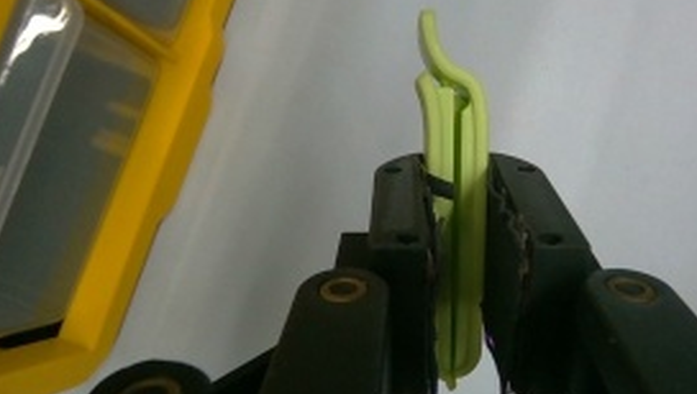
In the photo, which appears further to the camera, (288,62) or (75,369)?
(288,62)

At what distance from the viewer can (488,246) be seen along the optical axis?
0.087 m

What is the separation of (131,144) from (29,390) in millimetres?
96

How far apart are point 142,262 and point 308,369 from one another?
0.682 ft

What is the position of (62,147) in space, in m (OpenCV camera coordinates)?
(-0.096, -0.017, 0.198)

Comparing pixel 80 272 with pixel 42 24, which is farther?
pixel 80 272

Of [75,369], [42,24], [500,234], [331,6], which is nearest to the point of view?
[500,234]

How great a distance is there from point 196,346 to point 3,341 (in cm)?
7.1

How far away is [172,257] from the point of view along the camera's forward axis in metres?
0.256

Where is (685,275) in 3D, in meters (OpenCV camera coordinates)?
(0.141, 0.033, 0.219)

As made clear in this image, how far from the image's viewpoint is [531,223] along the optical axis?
7.3cm

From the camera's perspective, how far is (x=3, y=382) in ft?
0.634

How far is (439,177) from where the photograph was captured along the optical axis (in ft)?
0.285

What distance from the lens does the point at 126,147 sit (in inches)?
9.17

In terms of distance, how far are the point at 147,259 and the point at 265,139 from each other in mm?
75

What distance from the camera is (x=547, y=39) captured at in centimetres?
23.7

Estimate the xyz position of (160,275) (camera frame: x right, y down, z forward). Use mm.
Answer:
(-82, 34, 256)

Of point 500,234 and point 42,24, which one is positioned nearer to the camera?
point 500,234

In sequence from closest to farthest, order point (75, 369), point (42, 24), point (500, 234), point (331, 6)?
point (500, 234) → point (42, 24) → point (75, 369) → point (331, 6)

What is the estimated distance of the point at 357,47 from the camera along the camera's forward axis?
0.823ft

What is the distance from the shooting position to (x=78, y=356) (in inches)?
8.95

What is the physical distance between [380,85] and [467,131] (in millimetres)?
168

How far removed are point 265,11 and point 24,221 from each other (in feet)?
0.437
